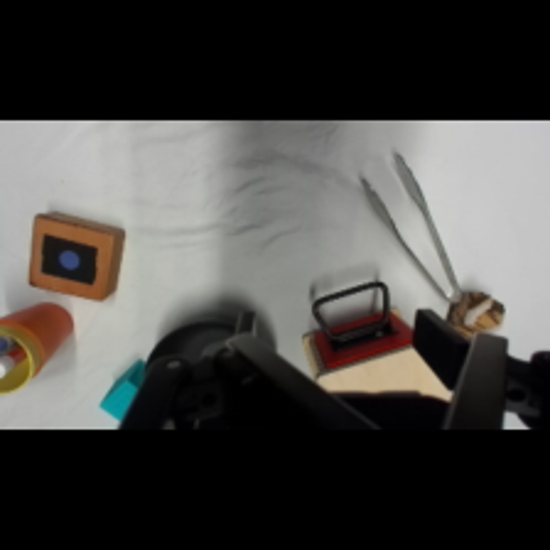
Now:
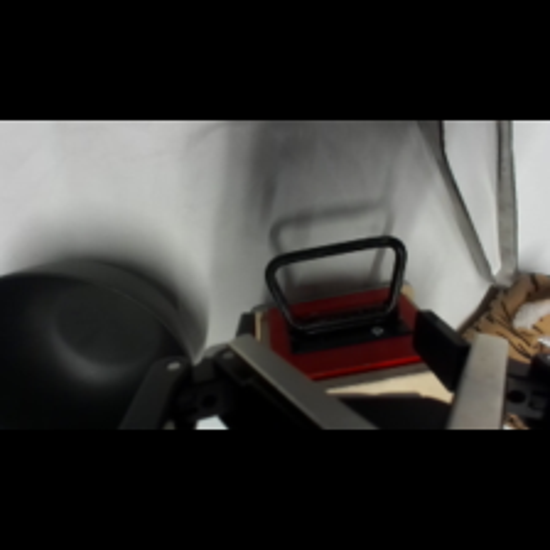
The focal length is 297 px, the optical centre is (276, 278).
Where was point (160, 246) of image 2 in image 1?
[249, 303]
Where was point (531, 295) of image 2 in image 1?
[470, 305]
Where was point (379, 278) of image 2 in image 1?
[376, 308]
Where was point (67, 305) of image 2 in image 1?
[196, 344]
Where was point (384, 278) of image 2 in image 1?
[379, 307]
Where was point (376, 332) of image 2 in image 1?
[379, 334]
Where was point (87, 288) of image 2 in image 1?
[208, 332]
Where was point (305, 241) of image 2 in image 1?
[330, 290]
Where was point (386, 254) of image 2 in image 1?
[378, 293]
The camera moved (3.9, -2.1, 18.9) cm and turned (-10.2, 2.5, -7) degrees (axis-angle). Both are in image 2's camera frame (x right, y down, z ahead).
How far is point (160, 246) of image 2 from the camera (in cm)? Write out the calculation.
In image 1: (249, 303)
Lens distortion: small
Corrected for the turn = (249, 303) rotated by (10.2, -2.5, 7) degrees = (236, 246)
Parallax in x = 236 − 160 = 76 px
Pixels from centre = 236 − 276 = -40 px
Depth = (focal length × move right − pixels from centre × move ahead) ÷ parallax = (297 × 3.9 − (-40) × 18.9) ÷ 76 = (1158.3 − (-756)) ÷ 76 = 1914.3 ÷ 76 = 25.2 cm
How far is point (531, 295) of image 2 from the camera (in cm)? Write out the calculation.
In image 1: (470, 305)
Lens distortion: small
Corrected for the turn = (470, 305) rotated by (10.2, -2.5, 7) degrees = (449, 274)
Parallax in x = 449 − 531 = -82 px
Pixels from centre = 449 − 276 = 173 px
Depth = (focal length × move right − pixels from centre × move ahead) ÷ parallax = (297 × 3.9 − 173 × 18.9) ÷ (-82) = (1158.3 − 3269.7) ÷ (-82) = -2111.4 ÷ (-82) = 25.7 cm
